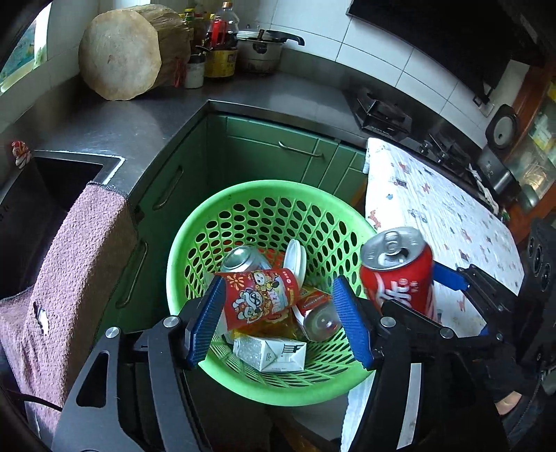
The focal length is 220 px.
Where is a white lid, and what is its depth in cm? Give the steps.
Location: (295, 261)
Opposite edges: (283, 262), (306, 265)
Span in the image = √((306 − 283)² + (265 − 262)²) = 23 px
True span ≈ 3.4 cm
Distance from the camera = focal length × true span ÷ span in the image = 220 × 3.4 ÷ 23 = 32.5 cm
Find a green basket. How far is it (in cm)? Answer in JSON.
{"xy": [222, 369], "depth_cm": 14.8}
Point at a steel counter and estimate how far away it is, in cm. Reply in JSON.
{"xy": [146, 118], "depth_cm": 37.6}
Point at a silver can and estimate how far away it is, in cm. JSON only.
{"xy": [240, 259], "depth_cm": 30.5}
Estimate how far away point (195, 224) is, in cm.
22.7
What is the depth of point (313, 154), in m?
0.588
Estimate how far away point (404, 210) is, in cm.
34.9
